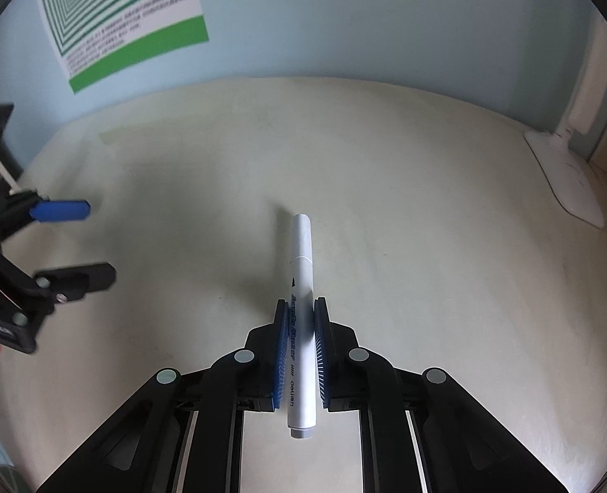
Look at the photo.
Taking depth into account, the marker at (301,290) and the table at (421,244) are 9 cm apart.
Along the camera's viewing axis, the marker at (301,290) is 13 cm out.
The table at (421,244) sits 15 cm from the camera.
